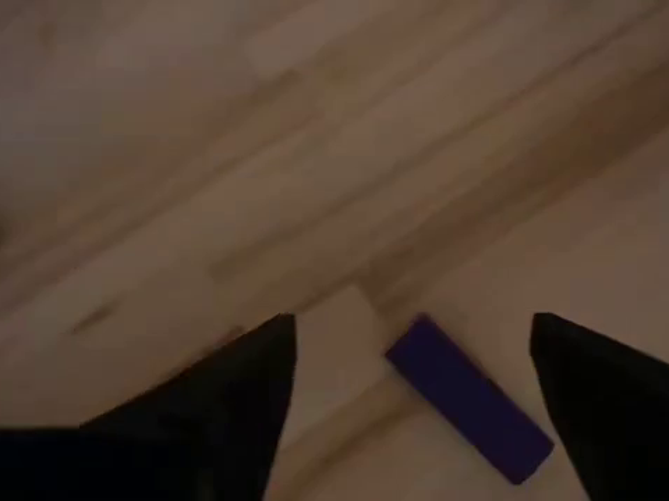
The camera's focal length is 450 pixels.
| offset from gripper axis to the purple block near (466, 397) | Right: 27 millimetres, down: 59 millimetres. |
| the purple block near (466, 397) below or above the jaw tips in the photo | Below. |
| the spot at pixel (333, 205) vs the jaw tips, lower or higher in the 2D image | Higher. |
